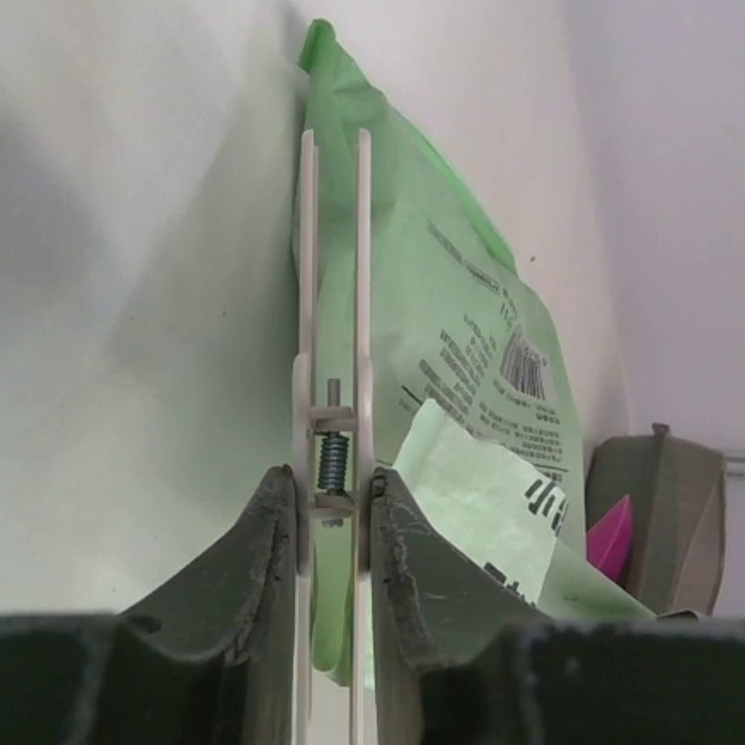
Please check if the fingers are aligned to the green bag @ [464, 334] within 3.5 centimetres.
No.

How much more must the gripper move forward for its fingers to be level with the green bag @ [464, 334], in centimeters?
9.9

